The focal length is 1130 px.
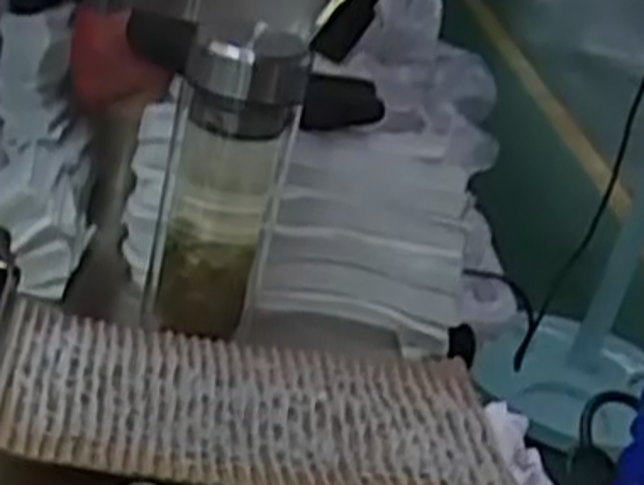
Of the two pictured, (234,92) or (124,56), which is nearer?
(234,92)

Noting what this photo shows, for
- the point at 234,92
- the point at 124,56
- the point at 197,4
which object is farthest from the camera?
the point at 197,4

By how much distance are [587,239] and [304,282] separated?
1.49 meters

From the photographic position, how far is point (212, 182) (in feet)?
2.18

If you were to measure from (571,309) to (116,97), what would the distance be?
61.12 inches

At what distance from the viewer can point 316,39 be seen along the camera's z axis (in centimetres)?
88.5

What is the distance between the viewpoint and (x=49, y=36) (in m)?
0.69

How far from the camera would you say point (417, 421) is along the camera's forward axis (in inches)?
22.88

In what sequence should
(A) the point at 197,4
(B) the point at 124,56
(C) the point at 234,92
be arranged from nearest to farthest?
(C) the point at 234,92
(B) the point at 124,56
(A) the point at 197,4

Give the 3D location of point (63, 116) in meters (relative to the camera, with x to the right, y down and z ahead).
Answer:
(-0.163, -0.080, 0.712)

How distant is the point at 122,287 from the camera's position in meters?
0.72

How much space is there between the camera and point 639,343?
2.24m

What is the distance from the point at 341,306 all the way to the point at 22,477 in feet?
0.90

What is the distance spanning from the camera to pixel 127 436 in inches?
20.43

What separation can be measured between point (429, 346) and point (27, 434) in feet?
0.98

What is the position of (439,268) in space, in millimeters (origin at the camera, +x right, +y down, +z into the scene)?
(72, 17, 717)

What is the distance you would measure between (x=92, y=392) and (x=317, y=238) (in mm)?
203

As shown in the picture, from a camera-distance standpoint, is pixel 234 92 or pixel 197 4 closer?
pixel 234 92

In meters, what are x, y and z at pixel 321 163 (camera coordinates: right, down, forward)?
(-0.001, -0.047, 0.701)

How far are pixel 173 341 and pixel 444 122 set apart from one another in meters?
1.14

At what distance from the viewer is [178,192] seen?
2.172ft

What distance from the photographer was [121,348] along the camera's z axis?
1.947 ft

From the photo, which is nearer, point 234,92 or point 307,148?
point 234,92
